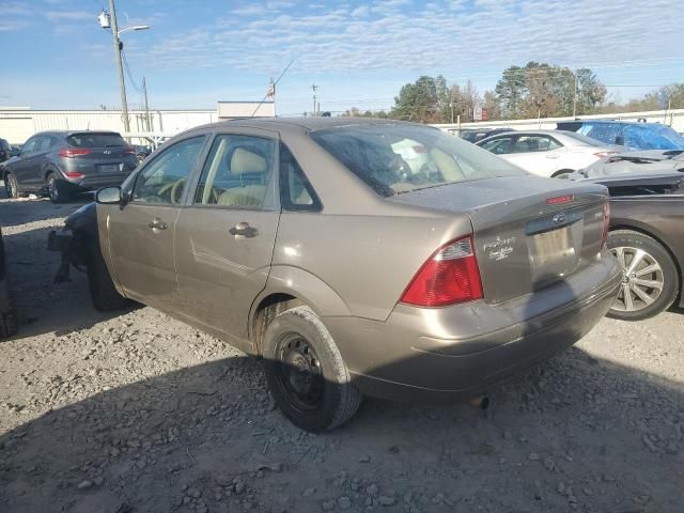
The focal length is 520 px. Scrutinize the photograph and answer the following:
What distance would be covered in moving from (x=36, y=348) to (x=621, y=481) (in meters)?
4.13

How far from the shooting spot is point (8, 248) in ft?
25.8

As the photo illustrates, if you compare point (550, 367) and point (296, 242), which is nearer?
point (296, 242)

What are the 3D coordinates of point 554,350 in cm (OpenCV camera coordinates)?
(106, 47, 262)

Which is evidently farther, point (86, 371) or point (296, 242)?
point (86, 371)

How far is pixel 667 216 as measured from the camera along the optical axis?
3.99 metres

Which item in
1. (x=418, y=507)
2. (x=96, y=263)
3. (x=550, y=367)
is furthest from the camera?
(x=96, y=263)

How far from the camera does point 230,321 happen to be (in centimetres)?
323

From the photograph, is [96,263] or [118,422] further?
[96,263]

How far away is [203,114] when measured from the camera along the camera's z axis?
43812mm

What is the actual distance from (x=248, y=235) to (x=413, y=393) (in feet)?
4.13

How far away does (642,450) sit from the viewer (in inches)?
104

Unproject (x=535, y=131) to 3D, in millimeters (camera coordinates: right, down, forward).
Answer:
(3991, -2562, 10766)

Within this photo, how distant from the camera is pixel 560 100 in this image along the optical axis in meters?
60.8

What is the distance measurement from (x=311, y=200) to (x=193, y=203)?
1068 millimetres

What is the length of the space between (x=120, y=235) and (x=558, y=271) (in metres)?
3.24

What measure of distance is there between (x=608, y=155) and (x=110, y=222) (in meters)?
8.82

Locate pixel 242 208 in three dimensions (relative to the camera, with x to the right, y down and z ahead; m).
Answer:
(-0.59, -0.28, 3.07)

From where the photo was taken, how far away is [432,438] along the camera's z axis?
284 centimetres

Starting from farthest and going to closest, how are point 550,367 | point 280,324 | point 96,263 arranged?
1. point 96,263
2. point 550,367
3. point 280,324

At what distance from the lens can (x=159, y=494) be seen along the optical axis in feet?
8.11

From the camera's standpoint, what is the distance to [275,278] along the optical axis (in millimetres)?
2791

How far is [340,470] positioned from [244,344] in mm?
997
